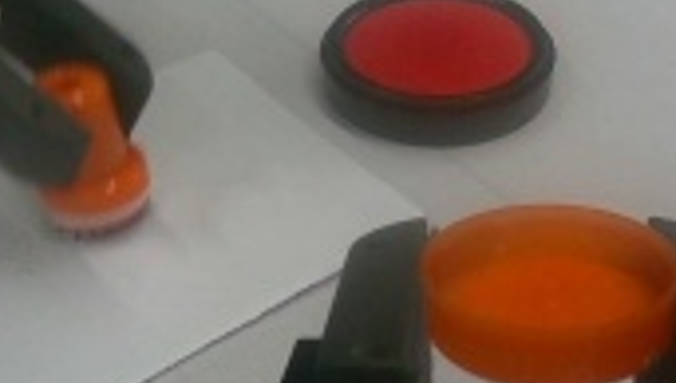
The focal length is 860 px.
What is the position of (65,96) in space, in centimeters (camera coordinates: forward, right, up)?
(20.3, -6.0, 2.1)

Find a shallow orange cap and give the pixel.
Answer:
[555, 294]

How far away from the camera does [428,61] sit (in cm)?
24.8

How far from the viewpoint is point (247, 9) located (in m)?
0.299

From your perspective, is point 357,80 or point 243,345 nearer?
point 243,345

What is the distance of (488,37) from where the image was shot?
0.839 ft

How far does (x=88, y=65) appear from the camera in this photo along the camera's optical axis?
0.699 ft

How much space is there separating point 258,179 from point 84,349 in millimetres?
64

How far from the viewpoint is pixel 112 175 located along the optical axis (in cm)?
20.9

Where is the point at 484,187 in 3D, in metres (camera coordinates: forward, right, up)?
(0.223, 0.039, 0.001)

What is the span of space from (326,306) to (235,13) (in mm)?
135

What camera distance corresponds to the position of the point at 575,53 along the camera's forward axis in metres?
0.269

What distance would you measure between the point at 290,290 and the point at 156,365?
0.034m

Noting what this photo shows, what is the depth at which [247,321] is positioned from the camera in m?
0.195

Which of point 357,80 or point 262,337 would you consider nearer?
point 262,337

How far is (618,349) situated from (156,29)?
239 mm

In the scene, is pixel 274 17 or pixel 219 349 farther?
pixel 274 17

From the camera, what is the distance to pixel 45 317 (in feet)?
0.660
